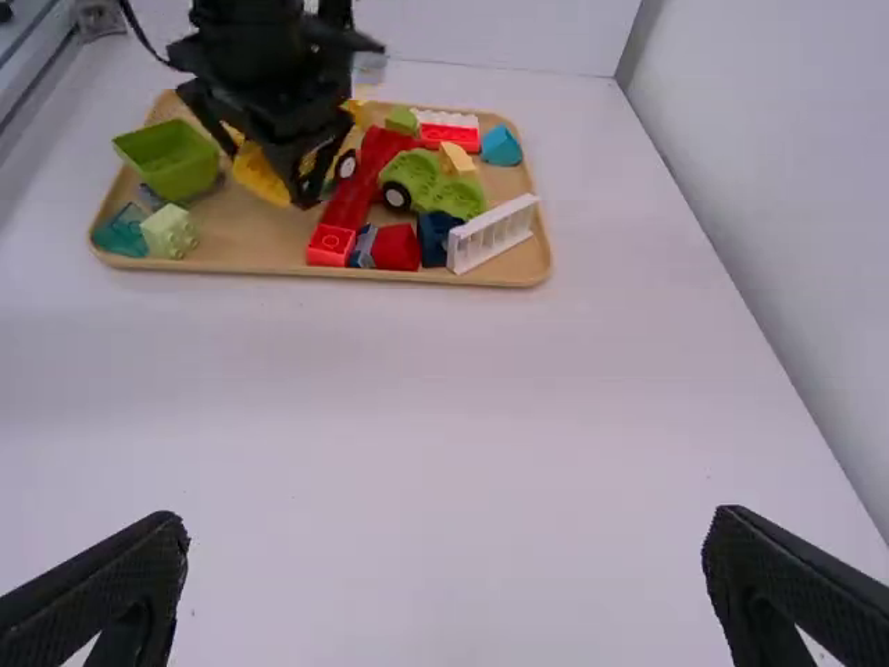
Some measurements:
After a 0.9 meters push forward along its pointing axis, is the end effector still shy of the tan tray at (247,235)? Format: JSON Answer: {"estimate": false}
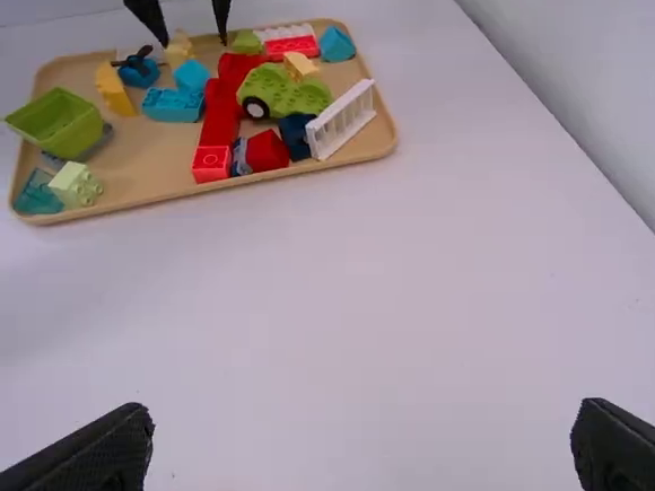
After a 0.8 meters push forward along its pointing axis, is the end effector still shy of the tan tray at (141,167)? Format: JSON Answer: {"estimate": false}
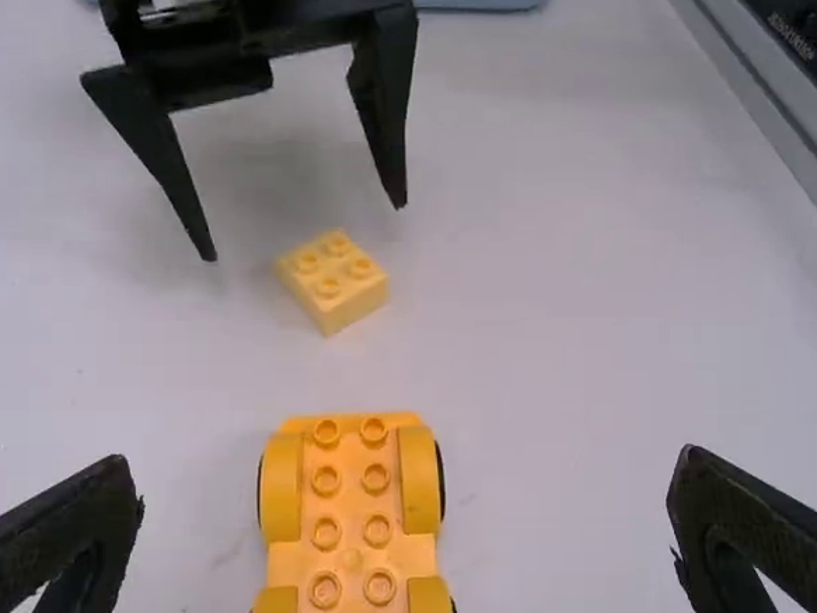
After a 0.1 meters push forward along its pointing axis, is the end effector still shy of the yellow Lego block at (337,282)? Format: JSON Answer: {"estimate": true}
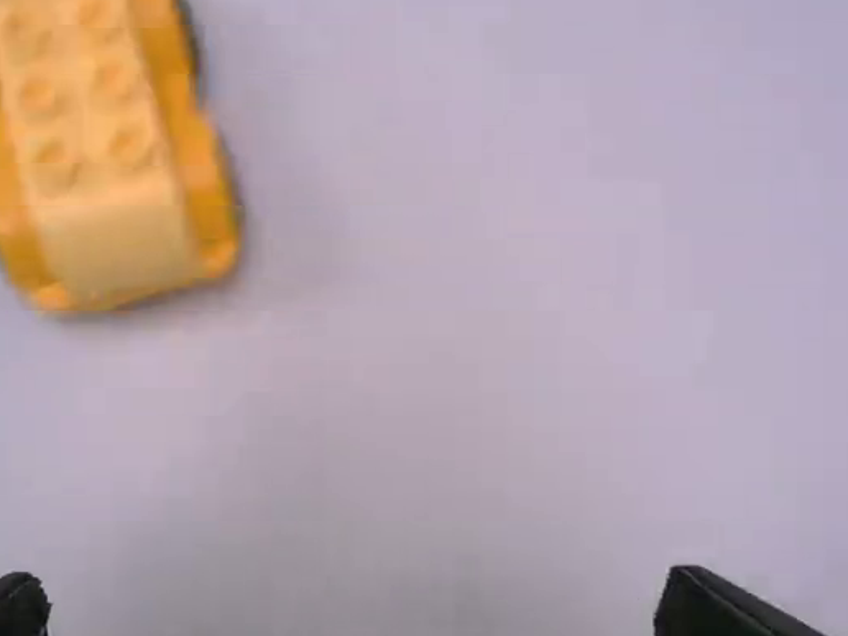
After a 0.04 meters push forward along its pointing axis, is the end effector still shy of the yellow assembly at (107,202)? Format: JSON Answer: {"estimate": true}
